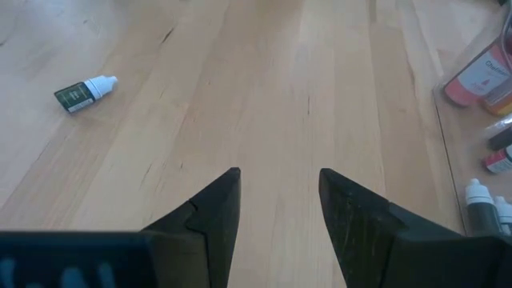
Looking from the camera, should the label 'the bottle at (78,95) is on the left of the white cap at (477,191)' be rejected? no
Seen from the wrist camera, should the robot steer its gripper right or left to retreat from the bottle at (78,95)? right
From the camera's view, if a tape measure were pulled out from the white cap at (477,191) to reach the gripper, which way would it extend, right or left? left
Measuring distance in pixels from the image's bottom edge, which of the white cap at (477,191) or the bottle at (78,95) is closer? the white cap
